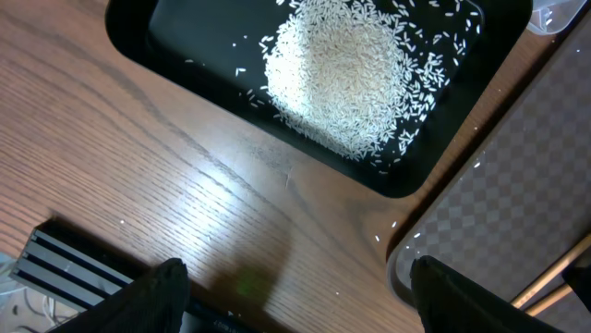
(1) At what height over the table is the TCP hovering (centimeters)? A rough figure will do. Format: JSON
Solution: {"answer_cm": 19}
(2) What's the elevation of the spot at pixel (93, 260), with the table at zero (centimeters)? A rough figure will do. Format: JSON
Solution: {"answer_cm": 2}
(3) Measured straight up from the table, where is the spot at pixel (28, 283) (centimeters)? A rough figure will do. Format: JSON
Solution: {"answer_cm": 2}
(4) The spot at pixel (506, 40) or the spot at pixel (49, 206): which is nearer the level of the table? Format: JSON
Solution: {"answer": "spot at pixel (49, 206)"}
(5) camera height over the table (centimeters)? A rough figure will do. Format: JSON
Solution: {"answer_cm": 27}
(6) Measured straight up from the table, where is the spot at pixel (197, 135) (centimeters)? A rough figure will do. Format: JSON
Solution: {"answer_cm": 0}
